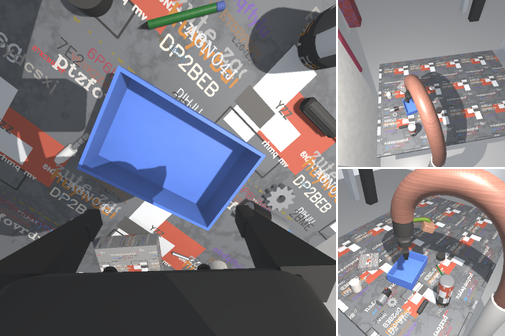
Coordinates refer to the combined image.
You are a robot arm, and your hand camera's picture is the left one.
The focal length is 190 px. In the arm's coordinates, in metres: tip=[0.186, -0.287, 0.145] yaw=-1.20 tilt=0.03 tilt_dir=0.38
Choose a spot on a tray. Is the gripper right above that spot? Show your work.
Tray: pixel (166, 152)
Where the gripper would land: (174, 157)
Gap right in the picture ≈ -0.010 m
Gap up in the picture ≈ 0.007 m
Picture right, in the arm's axes = (cos(yaw), sin(yaw)) = (cos(-1.20), sin(-1.20)) = (0.362, -0.932)
Picture up, in the arm's axes = (-sin(yaw), cos(yaw)) = (0.932, 0.362)
Move = gap right × picture right + gap up × picture up = -0.010 × (0.362, -0.932) + 0.007 × (0.932, 0.362) = (0.003, 0.012) m
Goal = tip + move = (0.186, -0.287) + (0.003, 0.012) = (0.189, -0.275) m
Distance to move = √(0.003² + 0.012²) = 0.012 m
Lined up (within 0.02 m)? 0.012 < 0.02, so yes
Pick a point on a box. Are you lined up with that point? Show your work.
Box: pixel (130, 252)
Where the gripper would land: (174, 157)
Gap right in the picture ≈ -0.069 m
Gap up in the picture ≈ -0.138 m
Picture right, in the arm's axes = (cos(yaw), sin(yaw)) = (cos(-1.20), sin(-1.20)) = (0.362, -0.932)
Picture up, in the arm's axes = (-sin(yaw), cos(yaw)) = (0.932, 0.362)
Move = gap right × picture right + gap up × picture up = -0.069 × (0.362, -0.932) + (-0.138) × (0.932, 0.362) = (-0.154, 0.014) m
Goal = tip + move = (0.186, -0.287) + (-0.154, 0.014) = (0.032, -0.273) m
Distance to move = √((-0.154)² + 0.014²) = 0.155 m
Lined up (within 0.02 m)? 0.155 ≥ 0.02, so no
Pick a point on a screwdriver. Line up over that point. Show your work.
Screwdriver: pixel (322, 119)
Where the gripper would land: (174, 157)
Gap right in the picture ≈ 0.174 m
Gap up in the picture ≈ 0.047 m
Picture right, in the arm's axes = (cos(yaw), sin(yaw)) = (cos(-1.20), sin(-1.20)) = (0.362, -0.932)
Picture up, in the arm's axes = (-sin(yaw), cos(yaw)) = (0.932, 0.362)
Move = gap right × picture right + gap up × picture up = 0.174 × (0.362, -0.932) + 0.047 × (0.932, 0.362) = (0.107, -0.145) m
Goal = tip + move = (0.186, -0.287) + (0.107, -0.145) = (0.293, -0.432) m
Distance to move = √(0.107² + (-0.145)²) = 0.180 m
Lined up already (within 0.02 m)? 0.180 ≥ 0.02, so no
